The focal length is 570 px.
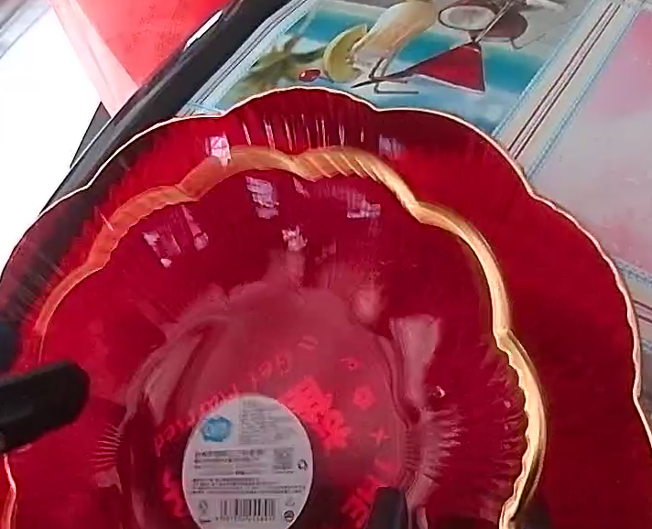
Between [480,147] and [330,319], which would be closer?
[480,147]

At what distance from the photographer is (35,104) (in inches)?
74.37

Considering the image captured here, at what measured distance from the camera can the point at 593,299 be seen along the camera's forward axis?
0.340ft

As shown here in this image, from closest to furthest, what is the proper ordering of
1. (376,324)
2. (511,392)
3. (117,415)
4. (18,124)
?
(511,392) < (376,324) < (117,415) < (18,124)

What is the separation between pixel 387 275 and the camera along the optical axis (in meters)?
0.147

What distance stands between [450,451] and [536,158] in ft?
0.343

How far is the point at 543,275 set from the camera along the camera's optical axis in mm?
113

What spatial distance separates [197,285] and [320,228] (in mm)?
45

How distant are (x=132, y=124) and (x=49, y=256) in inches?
4.20

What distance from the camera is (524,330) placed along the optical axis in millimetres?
113

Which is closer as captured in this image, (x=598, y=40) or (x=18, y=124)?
(x=598, y=40)

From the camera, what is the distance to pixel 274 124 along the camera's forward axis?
160 millimetres

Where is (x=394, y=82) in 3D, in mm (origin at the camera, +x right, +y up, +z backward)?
(24, 73, -216)

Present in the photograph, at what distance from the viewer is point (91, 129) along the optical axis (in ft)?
2.559

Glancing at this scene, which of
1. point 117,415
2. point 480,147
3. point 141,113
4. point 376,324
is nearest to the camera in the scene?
point 480,147

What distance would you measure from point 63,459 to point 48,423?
37 mm

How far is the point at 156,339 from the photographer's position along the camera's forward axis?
0.177 m

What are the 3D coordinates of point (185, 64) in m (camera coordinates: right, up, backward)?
(-0.074, 0.102, -0.269)

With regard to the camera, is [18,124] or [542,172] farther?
[18,124]

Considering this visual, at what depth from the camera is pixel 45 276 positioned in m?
0.171

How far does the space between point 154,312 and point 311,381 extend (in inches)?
2.30

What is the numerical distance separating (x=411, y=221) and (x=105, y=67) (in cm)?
54.6

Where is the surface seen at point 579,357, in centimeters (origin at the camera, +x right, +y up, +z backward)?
(5.0, -1.8, -10.2)
